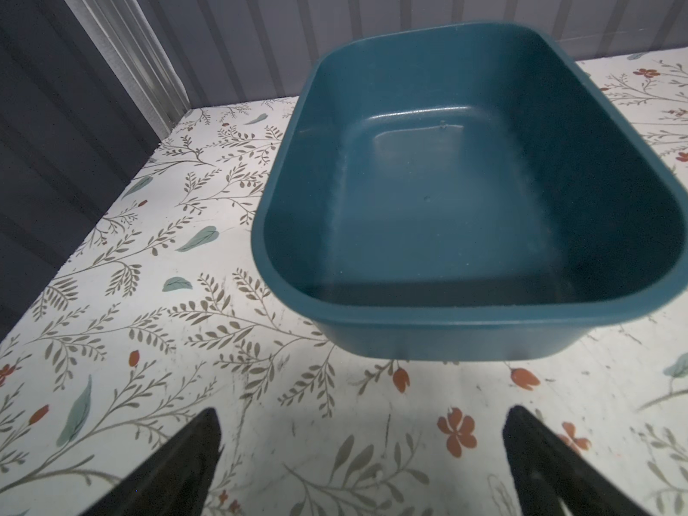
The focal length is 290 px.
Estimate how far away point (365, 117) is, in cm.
26.9
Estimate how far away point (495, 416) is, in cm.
12.8
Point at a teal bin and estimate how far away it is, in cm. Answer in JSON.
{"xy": [474, 221], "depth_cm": 18.8}
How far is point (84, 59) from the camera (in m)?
0.30
